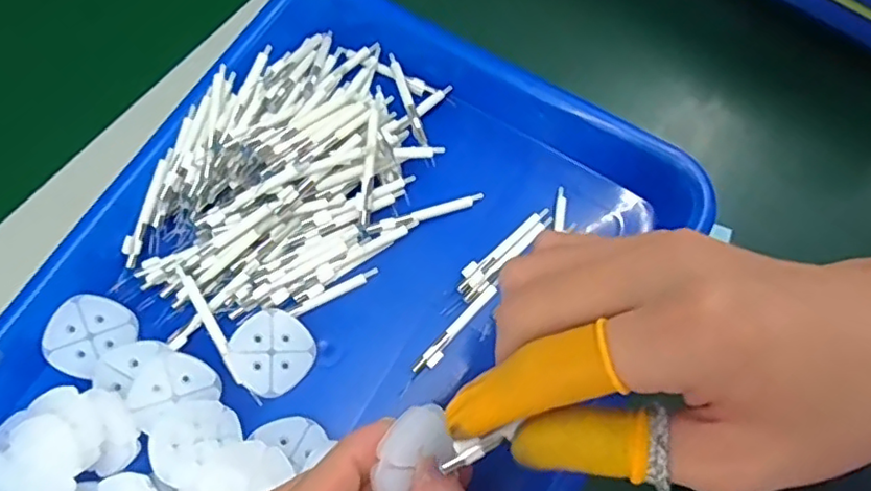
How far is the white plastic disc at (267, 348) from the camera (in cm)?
28.0
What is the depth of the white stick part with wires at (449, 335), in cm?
28.8
